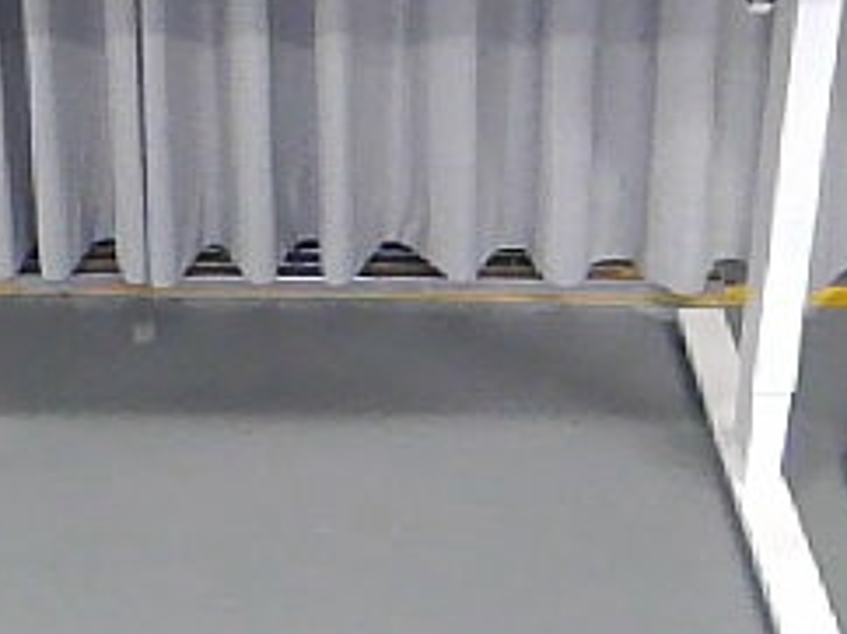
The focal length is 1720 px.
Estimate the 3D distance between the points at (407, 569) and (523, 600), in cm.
13.7
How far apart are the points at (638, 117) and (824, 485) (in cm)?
52.5
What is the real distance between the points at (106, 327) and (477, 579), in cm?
68.4
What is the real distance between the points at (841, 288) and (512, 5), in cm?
63.1
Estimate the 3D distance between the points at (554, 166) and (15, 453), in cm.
78.0
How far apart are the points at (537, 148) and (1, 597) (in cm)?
90.1
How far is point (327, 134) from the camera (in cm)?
227.5
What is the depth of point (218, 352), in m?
2.269
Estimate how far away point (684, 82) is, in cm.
220.6
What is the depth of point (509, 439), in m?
2.100
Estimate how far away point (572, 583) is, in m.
1.887
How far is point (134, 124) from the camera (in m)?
2.256
